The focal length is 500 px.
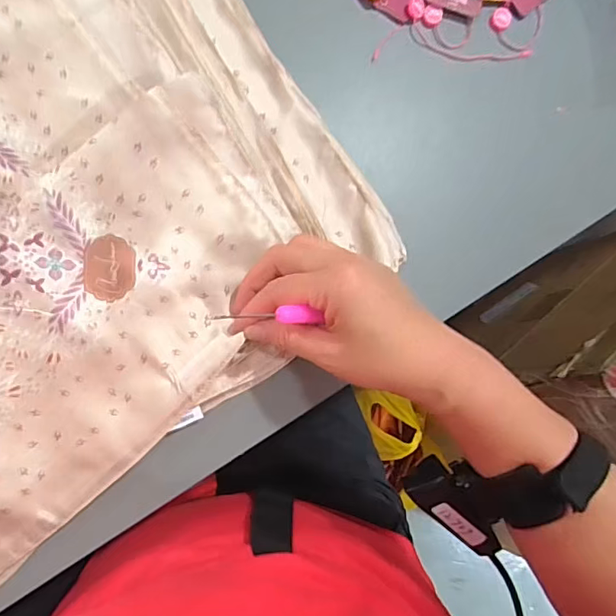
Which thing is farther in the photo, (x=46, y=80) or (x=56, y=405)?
(x=46, y=80)

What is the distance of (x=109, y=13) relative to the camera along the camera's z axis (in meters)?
0.366

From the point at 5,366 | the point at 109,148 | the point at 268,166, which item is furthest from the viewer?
the point at 268,166

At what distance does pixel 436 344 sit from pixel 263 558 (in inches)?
7.18

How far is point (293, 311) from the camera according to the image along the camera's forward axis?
1.002ft

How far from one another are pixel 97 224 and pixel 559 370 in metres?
0.533

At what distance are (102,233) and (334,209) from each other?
0.170 m

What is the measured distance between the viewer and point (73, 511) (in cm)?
30.8

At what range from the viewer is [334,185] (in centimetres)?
40.0

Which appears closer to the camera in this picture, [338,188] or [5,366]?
[5,366]

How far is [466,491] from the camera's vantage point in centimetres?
32.7

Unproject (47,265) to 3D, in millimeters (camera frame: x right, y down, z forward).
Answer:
(-170, -26, 311)

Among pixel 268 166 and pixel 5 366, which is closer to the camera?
pixel 5 366

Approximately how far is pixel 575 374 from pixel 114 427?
1.673ft

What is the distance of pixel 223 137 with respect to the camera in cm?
36.1

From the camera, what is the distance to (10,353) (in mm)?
296

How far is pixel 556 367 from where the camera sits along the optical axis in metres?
0.635

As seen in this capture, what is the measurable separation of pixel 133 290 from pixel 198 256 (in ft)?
0.170

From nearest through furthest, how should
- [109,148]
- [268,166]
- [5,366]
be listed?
[5,366] < [109,148] < [268,166]

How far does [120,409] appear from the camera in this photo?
320 millimetres

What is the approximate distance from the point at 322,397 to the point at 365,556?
5.09 inches

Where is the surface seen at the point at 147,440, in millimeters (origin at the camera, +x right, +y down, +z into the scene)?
(-111, 92, 322)

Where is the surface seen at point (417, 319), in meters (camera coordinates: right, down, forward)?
(0.060, 0.010, 0.310)
